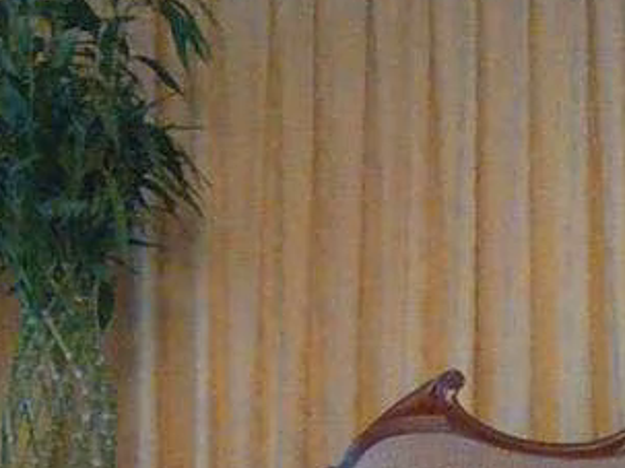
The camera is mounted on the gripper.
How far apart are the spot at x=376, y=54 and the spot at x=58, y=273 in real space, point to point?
Approximately 1268 mm.
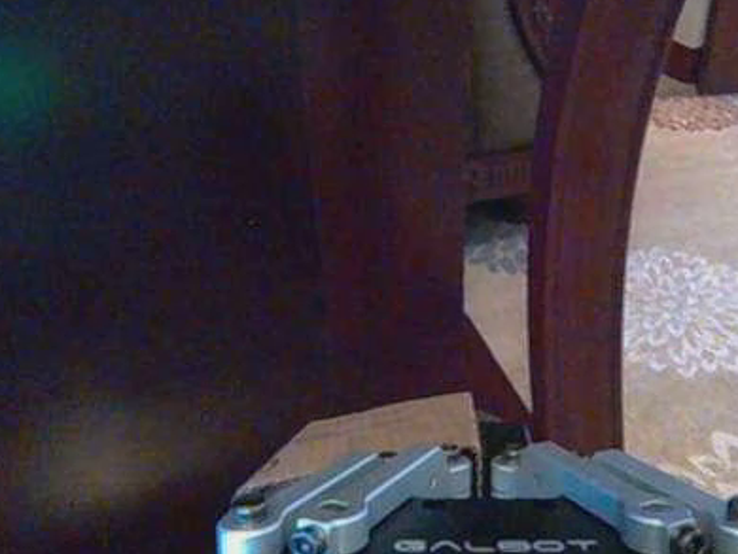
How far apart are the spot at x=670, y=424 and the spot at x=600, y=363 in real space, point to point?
Approximately 423 mm.
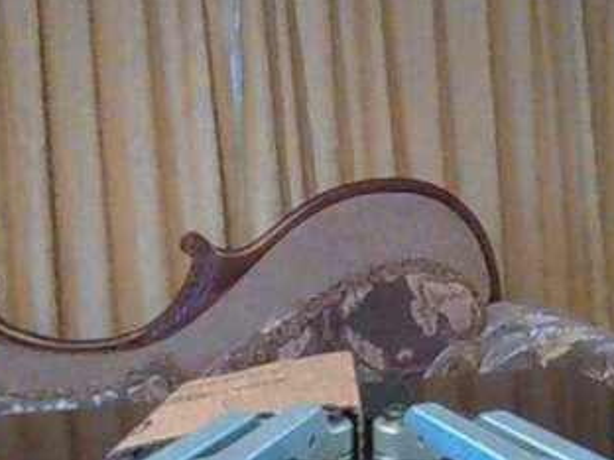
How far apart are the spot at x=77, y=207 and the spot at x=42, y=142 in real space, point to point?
Approximately 241 mm.
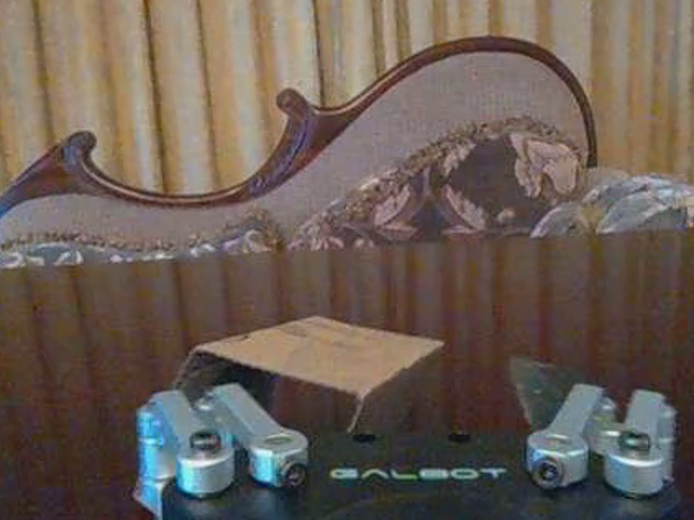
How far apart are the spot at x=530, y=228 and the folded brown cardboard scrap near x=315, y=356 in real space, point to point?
Approximately 1179 mm.
